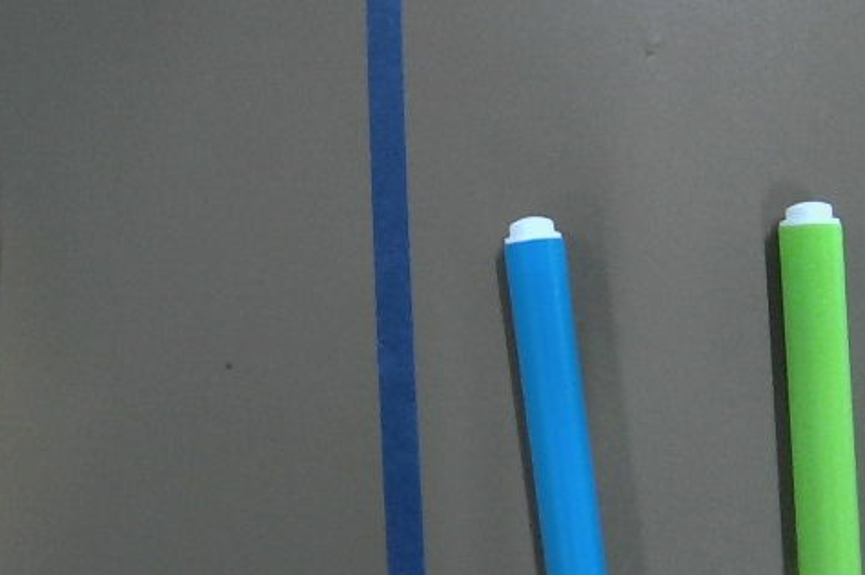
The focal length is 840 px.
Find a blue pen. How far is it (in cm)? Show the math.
Position in the image: (536, 252)
Edge pixels: (531, 448), (589, 440)
Size in pixels = √((589 - 531)² + (448 - 440)²) = 59 px
True size ≈ 1.5 cm
Depth = focal length × true size / size in pixels = 840 × 1.5 / 59 = 21.4 cm
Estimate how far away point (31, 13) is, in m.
0.243
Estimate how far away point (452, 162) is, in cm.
23.5
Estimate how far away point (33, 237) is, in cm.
23.7
